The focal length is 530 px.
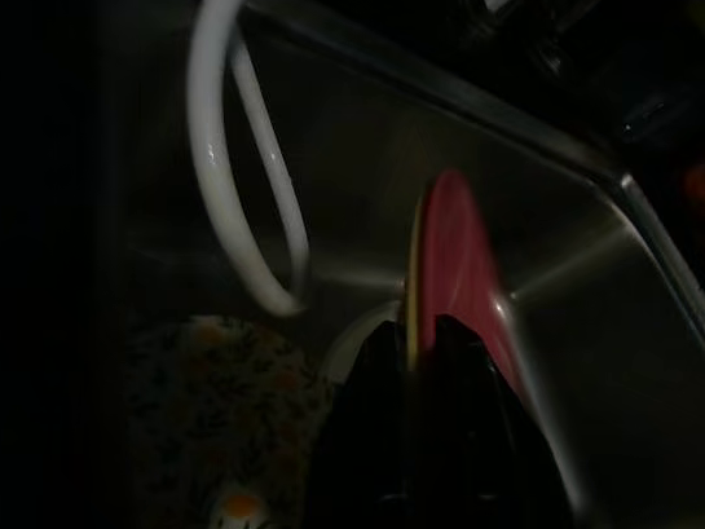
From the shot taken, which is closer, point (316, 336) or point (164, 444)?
point (164, 444)

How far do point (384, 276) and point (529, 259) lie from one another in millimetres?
170

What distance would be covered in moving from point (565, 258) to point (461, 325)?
465 mm

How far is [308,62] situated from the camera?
280 millimetres

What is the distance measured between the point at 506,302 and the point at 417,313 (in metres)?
0.488

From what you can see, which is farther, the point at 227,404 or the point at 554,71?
the point at 554,71

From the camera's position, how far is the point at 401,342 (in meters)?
0.098

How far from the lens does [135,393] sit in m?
0.297

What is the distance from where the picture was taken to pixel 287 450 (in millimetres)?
335

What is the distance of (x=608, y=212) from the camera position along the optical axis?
0.498 m

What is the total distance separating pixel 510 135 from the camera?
0.389 meters

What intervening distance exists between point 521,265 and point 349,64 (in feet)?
1.102

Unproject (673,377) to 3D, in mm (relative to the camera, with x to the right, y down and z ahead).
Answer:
(292, 103, 463)

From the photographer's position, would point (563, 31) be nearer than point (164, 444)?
No

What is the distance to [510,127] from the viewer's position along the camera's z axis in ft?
1.267

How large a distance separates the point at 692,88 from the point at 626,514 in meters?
0.402

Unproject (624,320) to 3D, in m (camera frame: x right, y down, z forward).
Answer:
(0.264, 0.054, 0.497)

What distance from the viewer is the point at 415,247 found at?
124 mm

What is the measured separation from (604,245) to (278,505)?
0.386 m

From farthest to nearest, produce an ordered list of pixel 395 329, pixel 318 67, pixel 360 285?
pixel 360 285 → pixel 318 67 → pixel 395 329

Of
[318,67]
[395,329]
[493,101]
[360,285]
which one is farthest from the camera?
[360,285]

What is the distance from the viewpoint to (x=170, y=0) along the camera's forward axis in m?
0.216

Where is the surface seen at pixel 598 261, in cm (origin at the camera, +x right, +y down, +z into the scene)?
(24.4, -0.3, 51.2)
